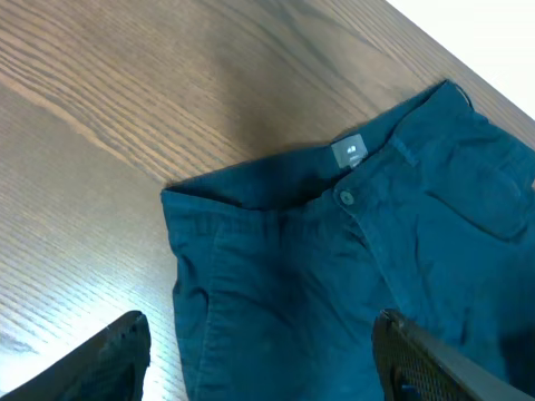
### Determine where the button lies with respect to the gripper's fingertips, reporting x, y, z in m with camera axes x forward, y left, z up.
(0.314, -0.094, 0.040)

